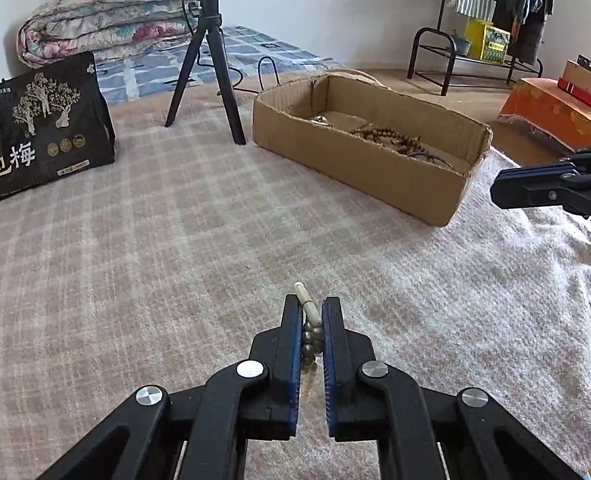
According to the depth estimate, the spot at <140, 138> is four hundred four millimetres from the camera.
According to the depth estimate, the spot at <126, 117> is four hundred fifty-nine millimetres from the camera.
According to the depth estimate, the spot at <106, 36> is eight hundred six millimetres from the camera.
